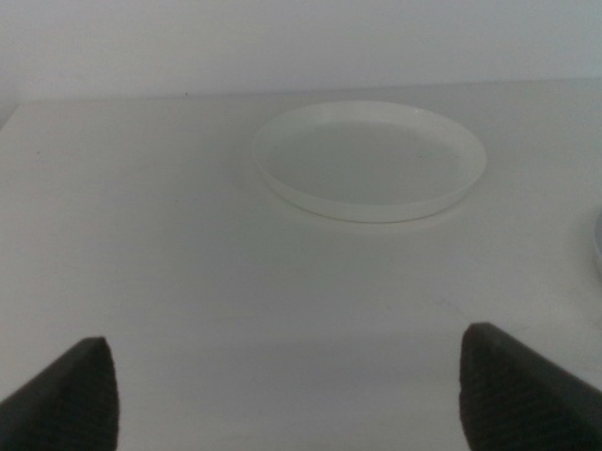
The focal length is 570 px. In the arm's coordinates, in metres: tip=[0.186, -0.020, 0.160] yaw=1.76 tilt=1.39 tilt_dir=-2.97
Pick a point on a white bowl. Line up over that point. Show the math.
White bowl: pixel (371, 158)
Going straight down, the gripper lands: below the image
Offset right in the image ~ 0.085 m
Offset up in the image ~ 0.353 m
Image right, in the arm's axes = (cos(yaw), sin(yaw)) = (cos(1.76), sin(1.76)) = (-0.188, 0.982)
Image up, in the arm's axes = (-sin(yaw), cos(yaw)) = (-0.982, -0.188)
Move = offset right * image right + offset up * image up = 0.085 * (-0.188, 0.982) + 0.353 * (-0.982, -0.188) = (-0.363, 0.017) m
Goal = tip + move = (0.186, -0.020) + (-0.363, 0.017) = (-0.177, -0.003) m
Length of the move = sqrt((-0.363)**2 + 0.017**2) = 0.363 m
Lined up before moving (within 0.02 m)? 0.363 >= 0.02, so no
